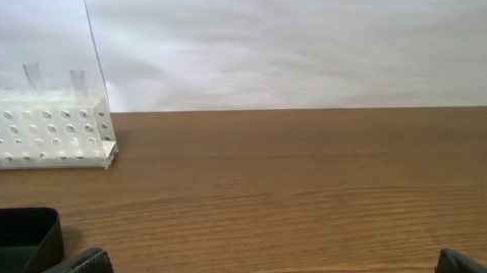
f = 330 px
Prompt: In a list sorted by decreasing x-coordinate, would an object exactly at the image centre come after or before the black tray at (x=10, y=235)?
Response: before

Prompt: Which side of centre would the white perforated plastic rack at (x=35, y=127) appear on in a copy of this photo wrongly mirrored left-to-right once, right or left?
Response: right

